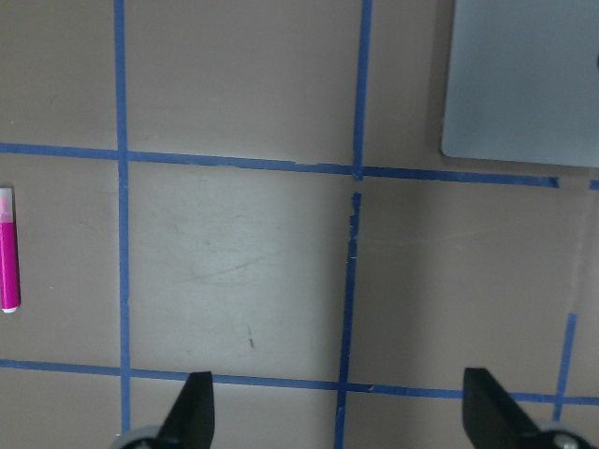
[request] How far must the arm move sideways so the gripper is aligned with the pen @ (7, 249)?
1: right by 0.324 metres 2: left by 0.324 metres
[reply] 2: left by 0.324 metres
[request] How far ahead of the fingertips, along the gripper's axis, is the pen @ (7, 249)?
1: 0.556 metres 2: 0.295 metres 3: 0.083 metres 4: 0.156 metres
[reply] 2: 0.295 metres
